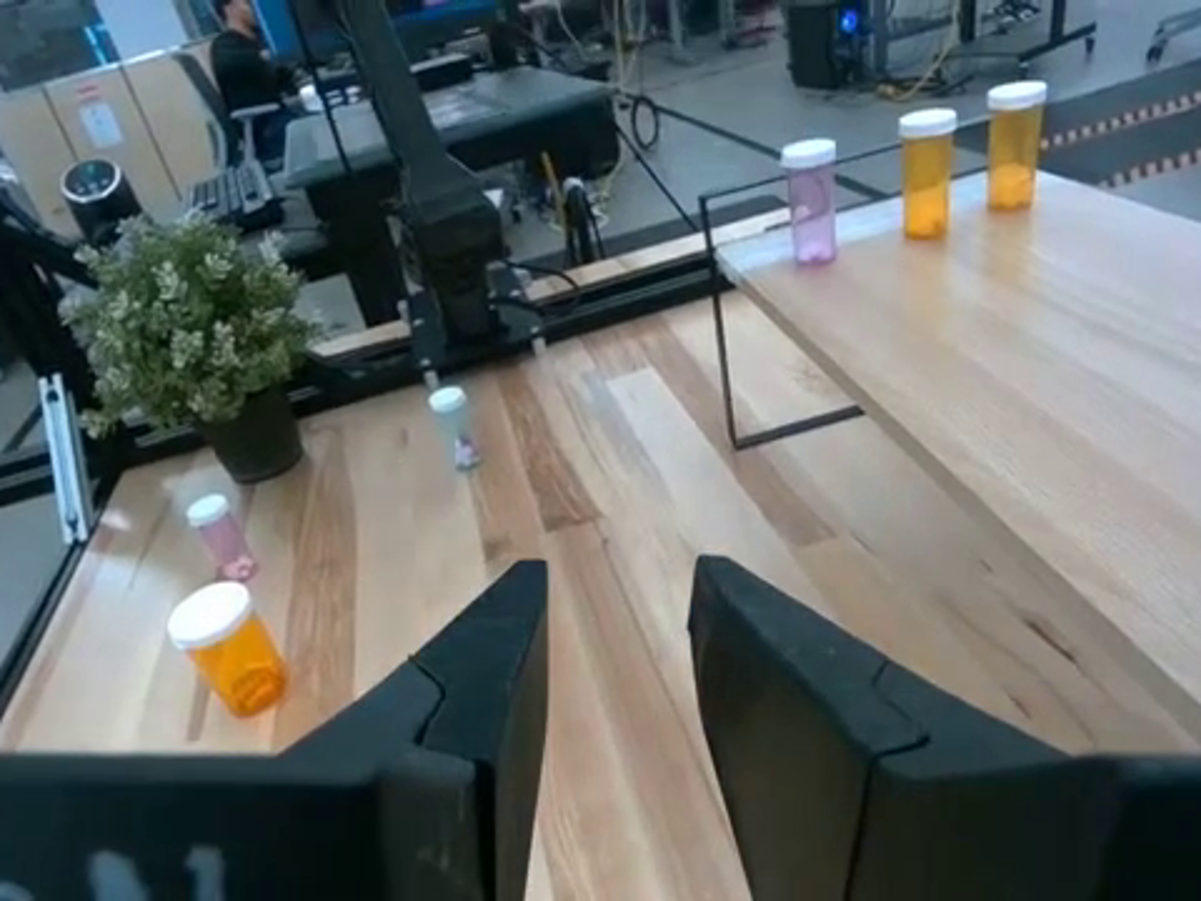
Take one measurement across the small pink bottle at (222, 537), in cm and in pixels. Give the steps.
Actual size ≈ 6.7 cm
Edges: (201, 498), (245, 579)
Apparent size = √((245 − 201)² + (579 − 498)²) = 92 px
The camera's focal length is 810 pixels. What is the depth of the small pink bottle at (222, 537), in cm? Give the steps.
Distance = focal length × actual size / apparent size = 810 × 6.7 / 92 = 59.0 cm
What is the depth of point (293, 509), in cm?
63.9
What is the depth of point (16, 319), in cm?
68.1
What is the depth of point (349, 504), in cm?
62.4
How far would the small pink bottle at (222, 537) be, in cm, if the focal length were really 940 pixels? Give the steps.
Distance = focal length × actual size / apparent size = 940 × 6.7 / 92 = 68.5 cm
